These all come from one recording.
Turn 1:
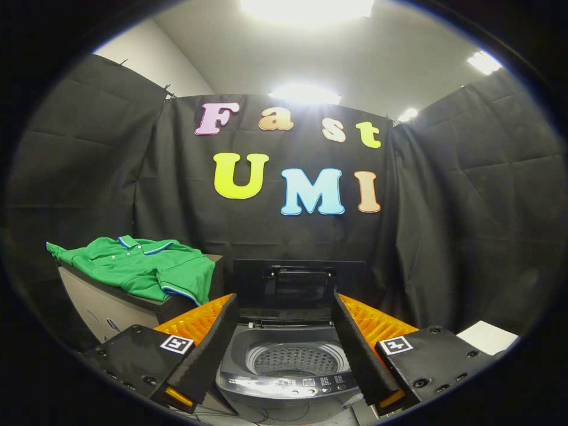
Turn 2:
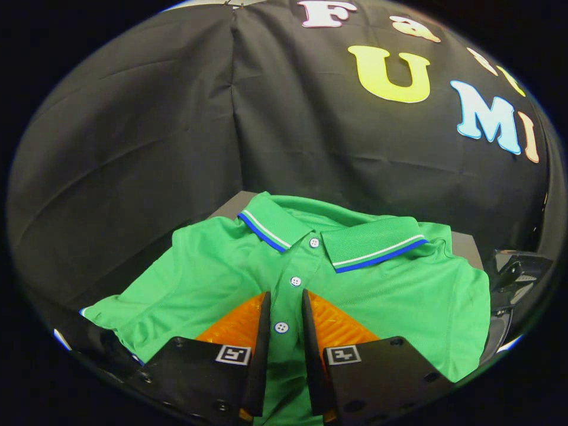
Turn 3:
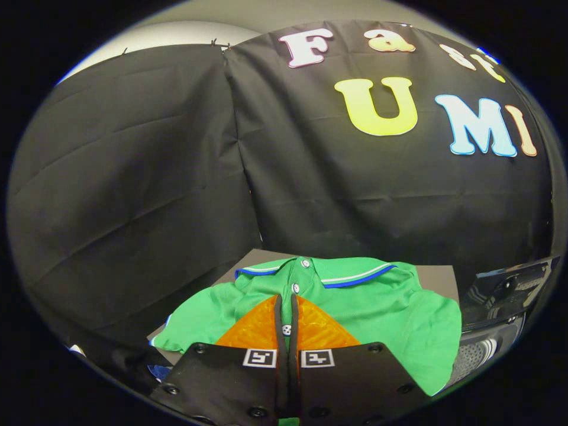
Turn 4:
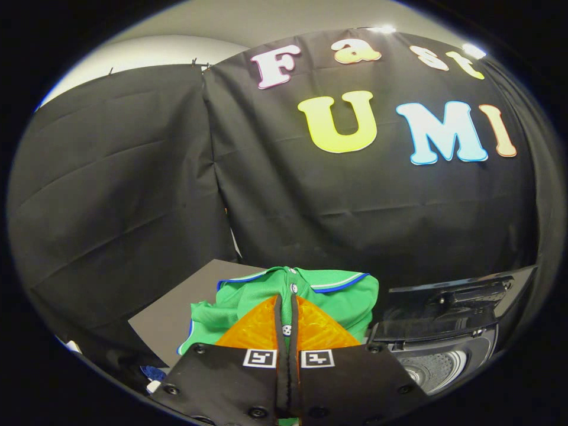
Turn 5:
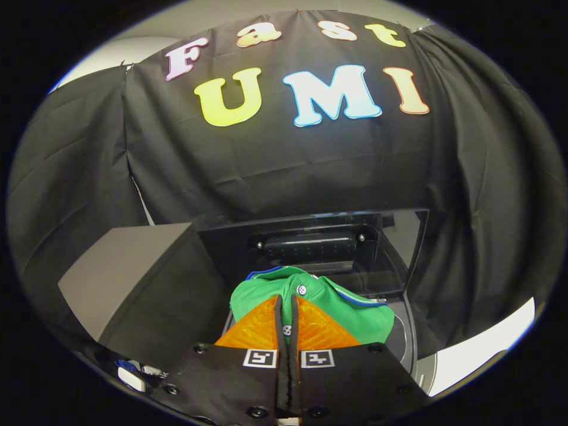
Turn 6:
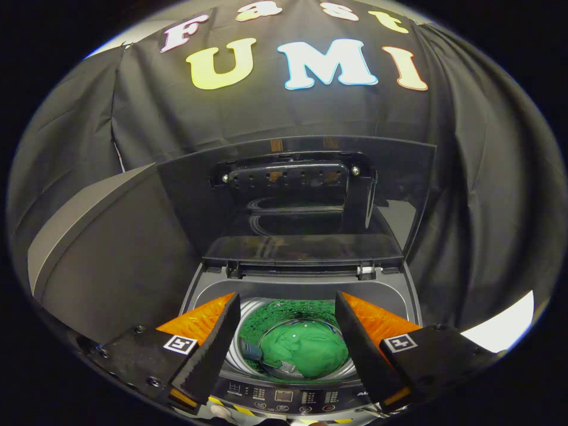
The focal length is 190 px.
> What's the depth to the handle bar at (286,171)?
21.6 centimetres.
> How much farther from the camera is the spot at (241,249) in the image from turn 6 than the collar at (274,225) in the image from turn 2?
11.9 centimetres.
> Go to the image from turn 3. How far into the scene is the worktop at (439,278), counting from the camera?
20.3 centimetres.
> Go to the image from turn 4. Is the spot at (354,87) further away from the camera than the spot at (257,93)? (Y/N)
N.
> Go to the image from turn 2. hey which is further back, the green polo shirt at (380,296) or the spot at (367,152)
The spot at (367,152).
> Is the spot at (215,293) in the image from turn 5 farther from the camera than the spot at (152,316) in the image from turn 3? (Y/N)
N.
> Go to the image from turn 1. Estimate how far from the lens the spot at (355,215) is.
109.2 centimetres.
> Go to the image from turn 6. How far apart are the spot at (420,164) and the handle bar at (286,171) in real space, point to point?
16.6 centimetres.
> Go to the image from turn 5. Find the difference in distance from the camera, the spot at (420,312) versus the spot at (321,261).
48.6 centimetres.
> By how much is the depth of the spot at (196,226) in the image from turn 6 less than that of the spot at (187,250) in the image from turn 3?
37.9 centimetres.
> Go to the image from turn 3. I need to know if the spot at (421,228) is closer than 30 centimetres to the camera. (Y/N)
N.
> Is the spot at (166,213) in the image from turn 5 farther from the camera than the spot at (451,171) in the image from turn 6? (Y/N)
Y.
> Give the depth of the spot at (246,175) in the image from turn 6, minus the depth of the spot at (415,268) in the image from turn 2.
8.4 centimetres.
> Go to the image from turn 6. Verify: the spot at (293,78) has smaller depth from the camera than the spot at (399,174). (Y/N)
N.
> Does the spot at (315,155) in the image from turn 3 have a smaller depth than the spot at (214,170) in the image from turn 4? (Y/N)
Y.
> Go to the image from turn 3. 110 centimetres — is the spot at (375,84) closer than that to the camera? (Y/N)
Y.
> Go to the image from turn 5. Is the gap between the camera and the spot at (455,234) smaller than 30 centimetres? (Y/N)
N.
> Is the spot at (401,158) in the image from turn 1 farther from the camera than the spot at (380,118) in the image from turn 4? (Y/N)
Y.
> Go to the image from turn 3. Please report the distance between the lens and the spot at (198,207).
71.7 centimetres.
